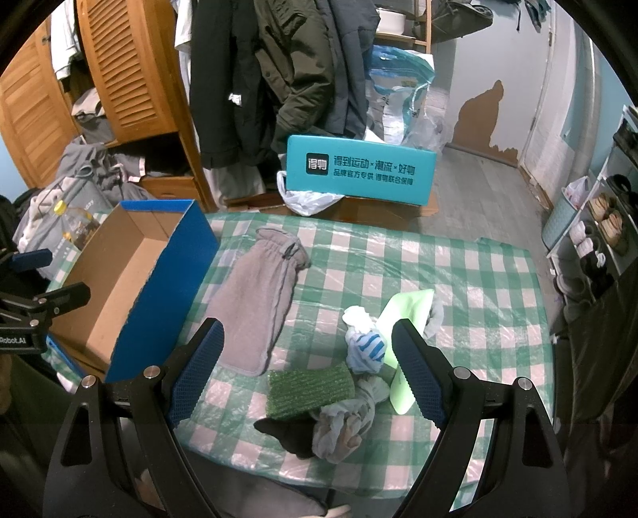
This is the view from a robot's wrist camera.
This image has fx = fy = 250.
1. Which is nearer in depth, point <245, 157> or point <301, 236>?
point <301, 236>
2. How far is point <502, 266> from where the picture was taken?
around 345 mm
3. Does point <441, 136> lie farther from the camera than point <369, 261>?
yes
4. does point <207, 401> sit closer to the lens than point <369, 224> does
yes
